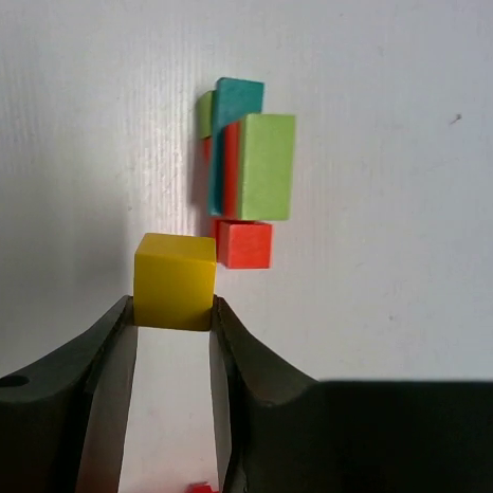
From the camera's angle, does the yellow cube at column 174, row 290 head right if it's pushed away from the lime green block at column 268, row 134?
No.
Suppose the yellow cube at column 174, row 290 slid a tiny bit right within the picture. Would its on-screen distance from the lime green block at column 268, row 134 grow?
No.
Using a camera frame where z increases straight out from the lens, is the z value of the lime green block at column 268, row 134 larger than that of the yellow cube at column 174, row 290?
Yes.
